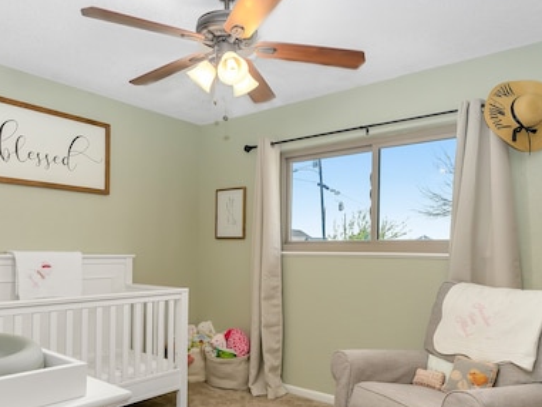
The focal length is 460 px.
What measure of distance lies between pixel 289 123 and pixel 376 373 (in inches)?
79.2

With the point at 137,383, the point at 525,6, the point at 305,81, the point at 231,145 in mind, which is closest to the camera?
the point at 525,6

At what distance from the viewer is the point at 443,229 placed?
113 inches

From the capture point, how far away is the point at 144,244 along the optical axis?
3.62 meters

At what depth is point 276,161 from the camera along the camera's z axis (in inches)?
138

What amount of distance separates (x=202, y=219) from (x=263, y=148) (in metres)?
0.97

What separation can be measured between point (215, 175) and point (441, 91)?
6.42ft

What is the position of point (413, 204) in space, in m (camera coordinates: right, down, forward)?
(0.94, 0.01, 3.05)

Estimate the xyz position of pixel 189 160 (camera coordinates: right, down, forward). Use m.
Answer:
(-0.72, -0.38, 4.05)

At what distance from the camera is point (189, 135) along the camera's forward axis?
407cm

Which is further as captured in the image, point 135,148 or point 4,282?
point 135,148

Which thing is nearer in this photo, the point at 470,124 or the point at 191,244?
the point at 470,124

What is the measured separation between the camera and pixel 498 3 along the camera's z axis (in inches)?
85.8

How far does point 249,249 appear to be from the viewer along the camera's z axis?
370 centimetres

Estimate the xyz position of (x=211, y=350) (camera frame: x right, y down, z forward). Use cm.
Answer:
(-46, 113, 343)

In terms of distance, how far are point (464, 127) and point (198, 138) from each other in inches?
90.5

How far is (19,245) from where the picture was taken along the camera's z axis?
2867 millimetres

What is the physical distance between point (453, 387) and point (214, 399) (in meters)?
1.70

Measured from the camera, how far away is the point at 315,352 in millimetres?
3225

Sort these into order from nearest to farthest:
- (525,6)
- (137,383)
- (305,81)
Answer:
(525,6)
(137,383)
(305,81)

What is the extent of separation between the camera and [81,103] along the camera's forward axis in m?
3.27

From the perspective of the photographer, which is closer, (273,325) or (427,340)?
(427,340)

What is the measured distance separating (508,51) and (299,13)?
1254 mm
